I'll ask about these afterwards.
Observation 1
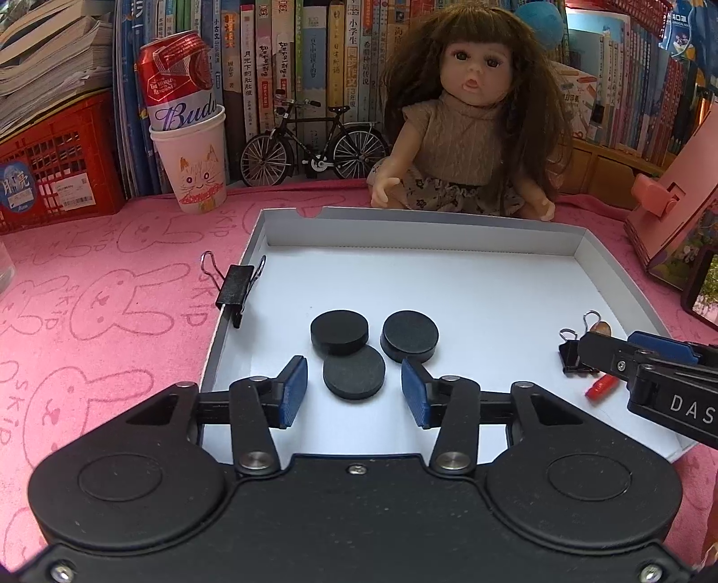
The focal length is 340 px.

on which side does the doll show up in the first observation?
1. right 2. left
1
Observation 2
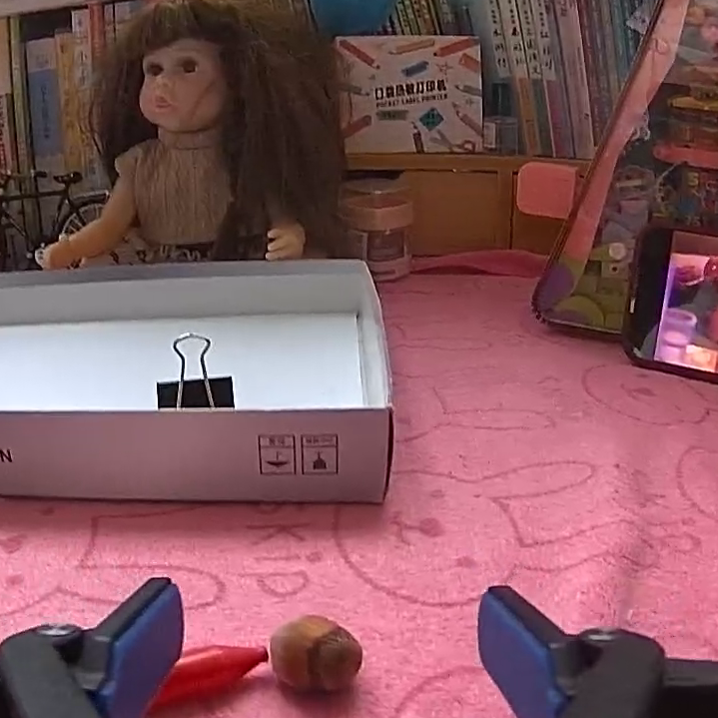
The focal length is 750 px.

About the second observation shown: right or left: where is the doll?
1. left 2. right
1
